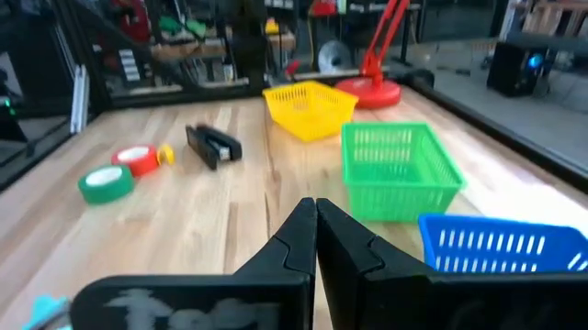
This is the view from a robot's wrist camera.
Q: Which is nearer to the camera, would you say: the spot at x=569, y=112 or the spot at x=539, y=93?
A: The spot at x=569, y=112
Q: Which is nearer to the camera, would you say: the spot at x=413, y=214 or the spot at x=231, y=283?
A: The spot at x=231, y=283
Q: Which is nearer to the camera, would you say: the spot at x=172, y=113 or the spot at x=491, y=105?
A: The spot at x=172, y=113
